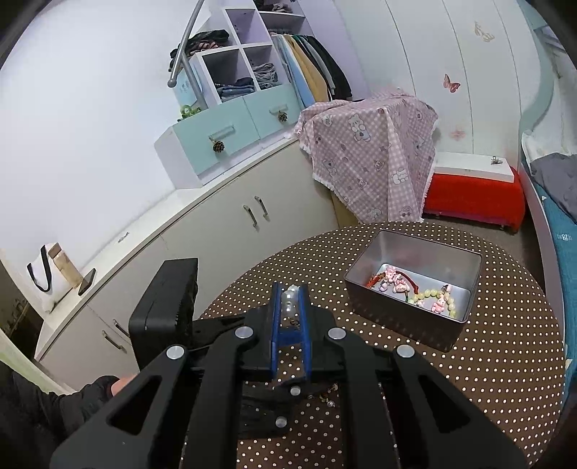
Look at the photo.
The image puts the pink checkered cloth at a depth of 87.6 cm.
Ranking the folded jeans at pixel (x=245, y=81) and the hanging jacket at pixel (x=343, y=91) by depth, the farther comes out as the hanging jacket.
